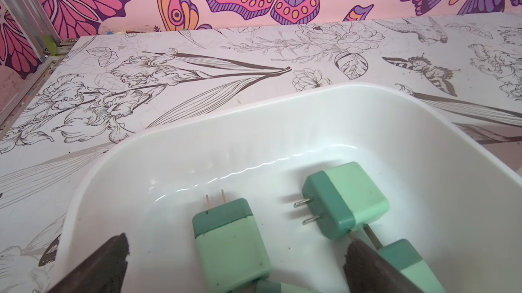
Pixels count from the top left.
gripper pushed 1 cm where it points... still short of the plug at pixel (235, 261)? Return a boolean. true
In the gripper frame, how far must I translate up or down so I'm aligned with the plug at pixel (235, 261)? Offset is 4.4 cm down.
